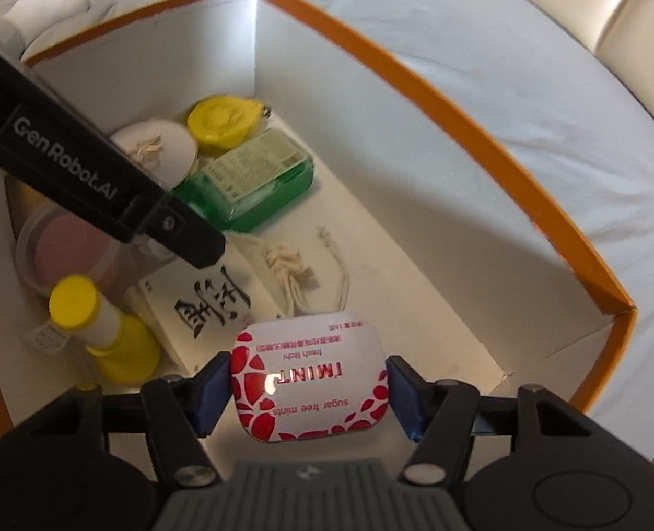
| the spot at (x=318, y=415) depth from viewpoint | 0.121 m |
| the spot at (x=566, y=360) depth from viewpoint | 0.156 m |
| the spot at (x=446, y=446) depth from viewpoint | 0.064 m |
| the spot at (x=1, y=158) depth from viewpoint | 0.064 m |
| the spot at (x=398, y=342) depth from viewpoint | 0.229 m |
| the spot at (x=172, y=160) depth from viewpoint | 0.235 m |
